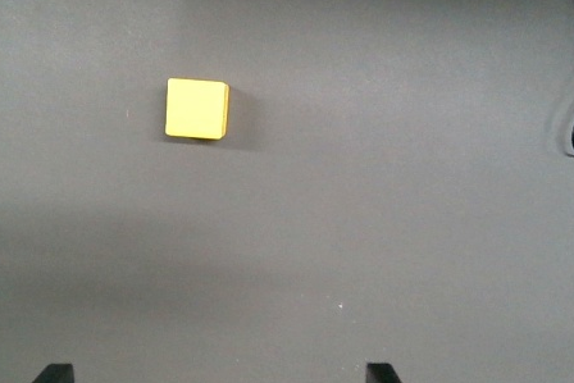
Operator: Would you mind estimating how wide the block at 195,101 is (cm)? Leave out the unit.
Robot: 5.3
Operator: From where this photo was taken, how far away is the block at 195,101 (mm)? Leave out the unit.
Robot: 437
